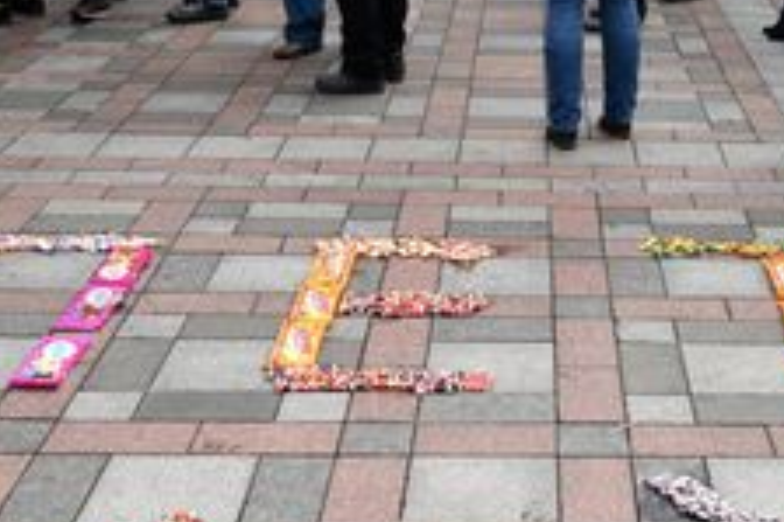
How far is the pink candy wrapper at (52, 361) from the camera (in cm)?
460.2
